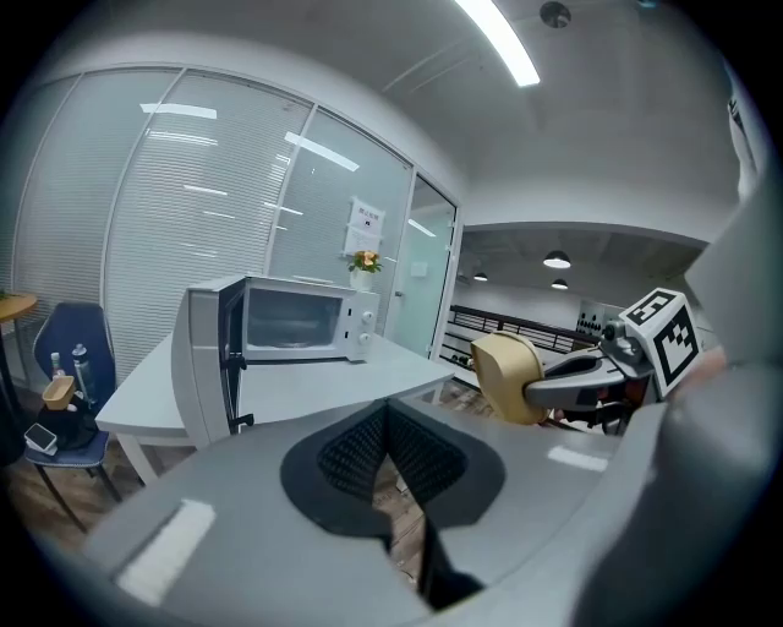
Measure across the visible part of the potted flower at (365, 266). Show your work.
Actual size ≈ 13.4 cm
Edge pixels: (365, 251), (365, 290)
Size in pixels = 290 − 251 = 39 px
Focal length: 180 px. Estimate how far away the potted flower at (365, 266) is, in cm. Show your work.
Depth = focal length × actual size / size in pixels = 180 × 13.4 / 39 = 61.8 cm
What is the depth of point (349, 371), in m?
0.564
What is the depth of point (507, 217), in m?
2.013
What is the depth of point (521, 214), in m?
1.868
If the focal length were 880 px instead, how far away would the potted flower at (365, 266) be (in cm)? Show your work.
Depth = focal length × actual size / size in pixels = 880 × 13.4 / 39 = 302.4 cm
